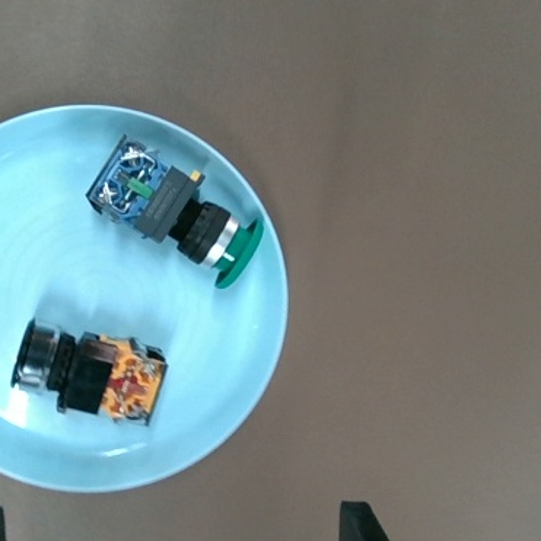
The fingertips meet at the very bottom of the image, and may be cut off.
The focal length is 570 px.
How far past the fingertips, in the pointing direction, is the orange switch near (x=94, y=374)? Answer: Projected onto the approach axis, the distance from the fingertips to the orange switch near (x=94, y=374) comes to 0.096 m.
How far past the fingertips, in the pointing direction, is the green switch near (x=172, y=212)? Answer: Projected onto the approach axis, the distance from the fingertips to the green switch near (x=172, y=212) comes to 0.098 m.
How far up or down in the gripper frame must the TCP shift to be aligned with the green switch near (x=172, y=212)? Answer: The TCP, moving up or down in the gripper's frame to center on the green switch near (x=172, y=212), needs to go 0.095 m up.
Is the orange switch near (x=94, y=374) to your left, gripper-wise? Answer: Yes.
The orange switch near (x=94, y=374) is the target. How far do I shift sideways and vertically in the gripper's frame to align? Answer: To line the gripper up with the orange switch near (x=94, y=374) in its own frame, it should move 0.044 m to the left and 0.022 m up.
